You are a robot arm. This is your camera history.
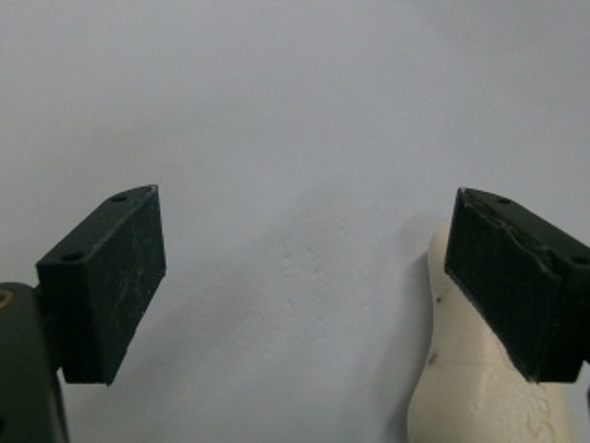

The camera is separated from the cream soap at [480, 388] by one hundred twenty millimetres.
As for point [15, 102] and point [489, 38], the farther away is point [489, 38].
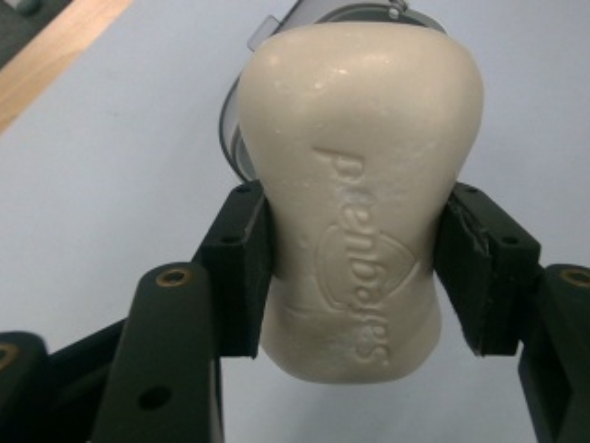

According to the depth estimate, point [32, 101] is three hundred two millimetres from the camera.
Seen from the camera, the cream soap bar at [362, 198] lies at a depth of eighty-six millimetres.
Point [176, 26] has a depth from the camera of two hundred eighty-two millimetres.
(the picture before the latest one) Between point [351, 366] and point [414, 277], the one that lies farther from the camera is point [414, 277].
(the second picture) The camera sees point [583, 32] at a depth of two hundred thirty-four millimetres.
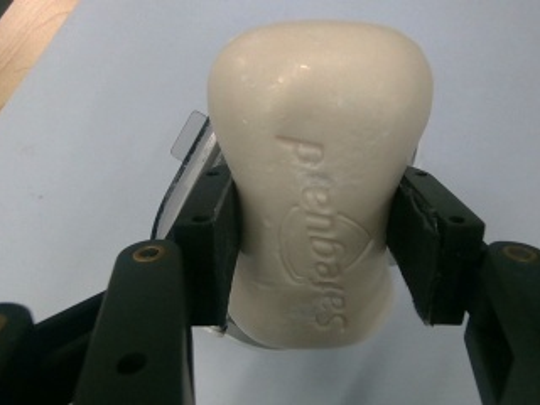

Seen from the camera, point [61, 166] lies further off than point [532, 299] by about one hundred sixty-one millimetres.
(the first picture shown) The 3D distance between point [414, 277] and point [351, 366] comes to forty-six millimetres.
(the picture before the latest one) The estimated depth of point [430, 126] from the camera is seventy-nine millimetres.
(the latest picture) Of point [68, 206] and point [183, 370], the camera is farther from point [68, 206].
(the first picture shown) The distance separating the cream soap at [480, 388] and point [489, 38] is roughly two hundred twenty-two millimetres.
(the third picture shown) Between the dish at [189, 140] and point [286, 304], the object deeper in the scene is the dish at [189, 140].
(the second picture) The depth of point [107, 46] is two hundred eighty-five millimetres.
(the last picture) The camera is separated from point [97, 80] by two hundred twenty-six millimetres.
